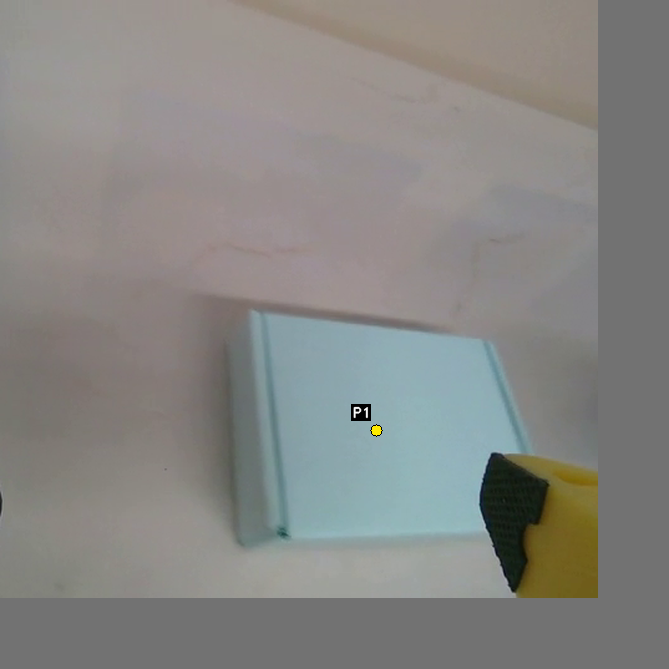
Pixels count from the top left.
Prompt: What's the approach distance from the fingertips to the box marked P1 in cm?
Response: 11.4 centimeters.

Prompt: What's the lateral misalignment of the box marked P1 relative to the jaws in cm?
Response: Right by 6.6 centimeters.

